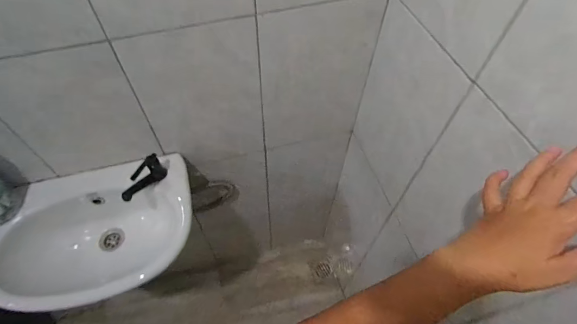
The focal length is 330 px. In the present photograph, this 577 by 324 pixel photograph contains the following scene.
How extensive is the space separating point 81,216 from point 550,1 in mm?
891

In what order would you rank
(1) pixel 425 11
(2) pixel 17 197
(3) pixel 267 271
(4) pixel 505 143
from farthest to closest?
(3) pixel 267 271, (2) pixel 17 197, (1) pixel 425 11, (4) pixel 505 143

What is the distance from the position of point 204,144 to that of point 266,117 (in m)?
0.186

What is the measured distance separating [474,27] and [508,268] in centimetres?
30.8

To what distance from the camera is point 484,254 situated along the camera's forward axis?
0.316 m

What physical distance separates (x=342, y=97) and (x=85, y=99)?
1.873 feet

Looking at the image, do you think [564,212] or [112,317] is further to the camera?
[112,317]

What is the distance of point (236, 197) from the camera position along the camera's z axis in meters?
1.040

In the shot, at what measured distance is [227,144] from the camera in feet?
2.908

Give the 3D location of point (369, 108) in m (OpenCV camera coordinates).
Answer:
(0.191, -0.130, 0.807)

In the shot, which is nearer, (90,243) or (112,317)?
(90,243)

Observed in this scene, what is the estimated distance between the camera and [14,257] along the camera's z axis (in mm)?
693

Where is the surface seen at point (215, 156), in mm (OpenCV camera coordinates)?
(-203, -15, 898)

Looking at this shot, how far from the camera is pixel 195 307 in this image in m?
1.338

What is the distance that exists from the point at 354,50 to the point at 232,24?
0.272m

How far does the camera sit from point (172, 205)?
781 mm

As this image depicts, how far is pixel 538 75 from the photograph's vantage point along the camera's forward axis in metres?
0.381

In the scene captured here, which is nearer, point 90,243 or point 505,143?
point 505,143

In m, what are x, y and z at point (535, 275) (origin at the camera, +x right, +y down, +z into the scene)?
(0.209, 0.096, 0.305)

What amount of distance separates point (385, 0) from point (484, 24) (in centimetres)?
23.4

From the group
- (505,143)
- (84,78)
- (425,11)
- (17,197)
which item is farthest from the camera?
(17,197)

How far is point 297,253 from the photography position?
4.986 ft

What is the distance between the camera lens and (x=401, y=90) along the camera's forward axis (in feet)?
2.102
